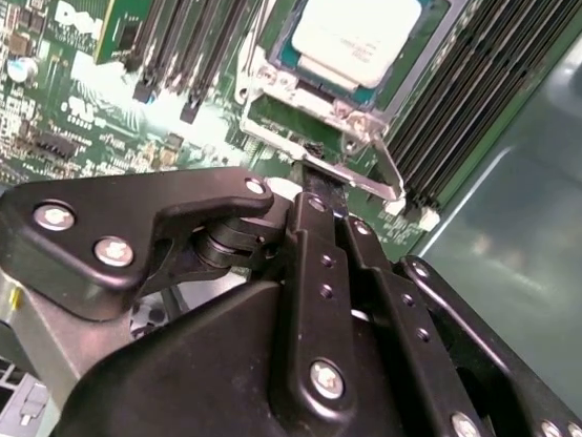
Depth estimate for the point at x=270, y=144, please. about 0.195 meters
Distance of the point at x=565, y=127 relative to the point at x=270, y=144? about 0.125 meters
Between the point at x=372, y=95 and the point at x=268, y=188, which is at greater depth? the point at x=372, y=95
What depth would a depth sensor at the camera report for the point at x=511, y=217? about 0.180 meters
